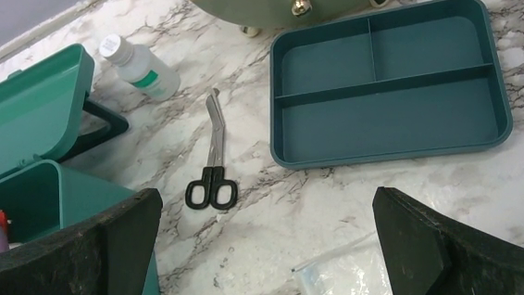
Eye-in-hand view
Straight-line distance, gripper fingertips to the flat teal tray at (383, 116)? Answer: 24.8 centimeters away.
